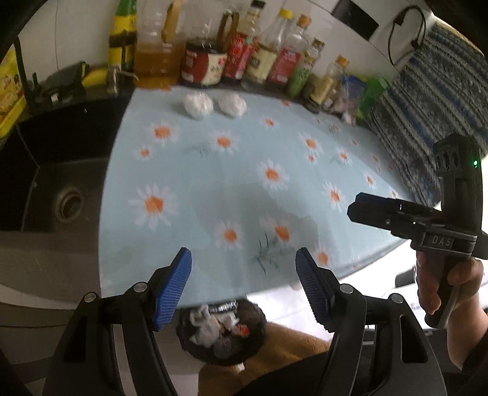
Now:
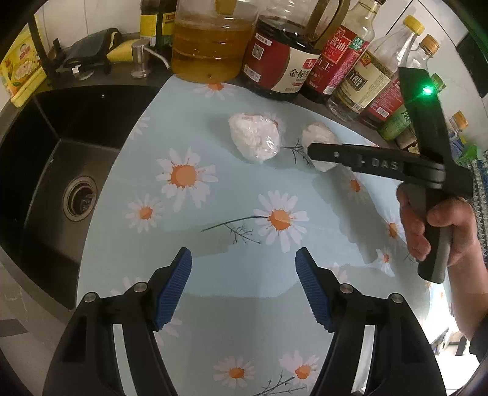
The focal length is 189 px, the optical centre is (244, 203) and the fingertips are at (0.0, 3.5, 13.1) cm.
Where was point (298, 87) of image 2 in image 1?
[218, 79]
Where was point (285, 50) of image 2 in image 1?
[205, 57]
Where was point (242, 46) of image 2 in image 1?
[178, 60]
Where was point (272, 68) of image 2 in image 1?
[200, 70]
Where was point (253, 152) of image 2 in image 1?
[199, 111]
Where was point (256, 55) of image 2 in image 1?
[188, 64]
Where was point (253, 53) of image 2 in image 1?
[186, 63]
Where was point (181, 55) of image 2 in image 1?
[141, 73]
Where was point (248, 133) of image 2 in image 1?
[195, 100]
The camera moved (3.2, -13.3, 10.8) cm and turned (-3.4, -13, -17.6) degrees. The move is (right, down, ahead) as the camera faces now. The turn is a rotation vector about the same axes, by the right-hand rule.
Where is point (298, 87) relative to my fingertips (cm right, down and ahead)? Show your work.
Same point in image 1: (218, 79)
Lens distortion: too large to triangulate
Depth ≈ 23.6 cm
Right of the camera ≈ 8.0 cm
Down from the camera ≈ -17.4 cm
Offset = (right, down, depth) - fingertips = (8.0, -17.4, 23.6) - (0.0, 3.5, 13.1) = (8.0, -20.9, 10.5) cm
Is that point where the fingertips would close? no
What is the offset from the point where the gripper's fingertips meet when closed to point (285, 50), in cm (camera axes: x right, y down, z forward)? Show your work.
Same point in image 1: (205, 57)
Lens distortion: too large to triangulate
Depth ≈ 16.9 cm
Right of the camera ≈ 5.0 cm
Down from the camera ≈ -18.6 cm
Offset = (right, down, depth) - fingertips = (5.0, -18.6, 16.9) - (0.0, 3.5, 13.1) = (5.0, -22.1, 3.8) cm
Is that point where the fingertips would close? no
